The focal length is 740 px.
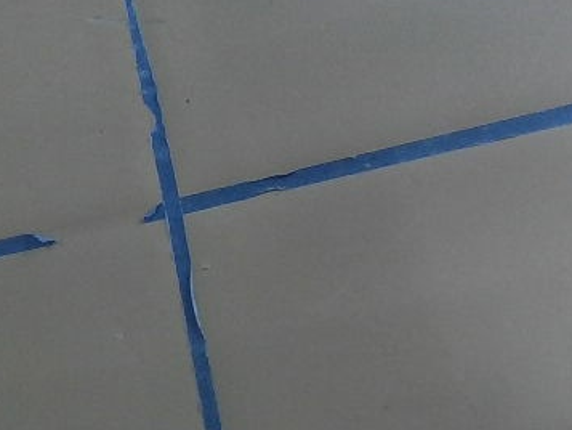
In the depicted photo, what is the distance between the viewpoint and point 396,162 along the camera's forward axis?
1.318ft

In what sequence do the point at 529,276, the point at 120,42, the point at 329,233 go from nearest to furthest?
the point at 529,276 < the point at 329,233 < the point at 120,42

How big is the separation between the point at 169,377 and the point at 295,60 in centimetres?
19.3

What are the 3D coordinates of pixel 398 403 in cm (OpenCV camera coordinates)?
(6.1, 10.2, 39.9)

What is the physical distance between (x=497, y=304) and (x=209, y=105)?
0.195 meters

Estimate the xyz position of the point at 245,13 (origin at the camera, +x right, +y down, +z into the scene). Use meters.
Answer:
(-0.023, -0.114, 0.422)

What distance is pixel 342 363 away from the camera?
1.334 ft

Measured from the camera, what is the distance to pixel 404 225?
40.0cm

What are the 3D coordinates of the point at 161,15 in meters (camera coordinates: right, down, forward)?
(-0.072, -0.115, 0.433)

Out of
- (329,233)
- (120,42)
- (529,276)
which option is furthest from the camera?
(120,42)

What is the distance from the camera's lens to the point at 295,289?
41.3 centimetres

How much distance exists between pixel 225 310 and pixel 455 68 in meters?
0.185

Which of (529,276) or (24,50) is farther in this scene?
(24,50)

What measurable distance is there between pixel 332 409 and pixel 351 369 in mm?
24

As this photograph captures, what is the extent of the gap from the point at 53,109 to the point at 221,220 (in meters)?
0.121

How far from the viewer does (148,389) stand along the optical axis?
431 millimetres

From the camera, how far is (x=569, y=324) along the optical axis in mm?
380

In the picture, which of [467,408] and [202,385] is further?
[202,385]

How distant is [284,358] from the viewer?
414mm

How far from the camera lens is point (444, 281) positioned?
15.54 inches

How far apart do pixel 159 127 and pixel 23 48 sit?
0.320 ft

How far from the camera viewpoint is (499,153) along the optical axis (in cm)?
38.9
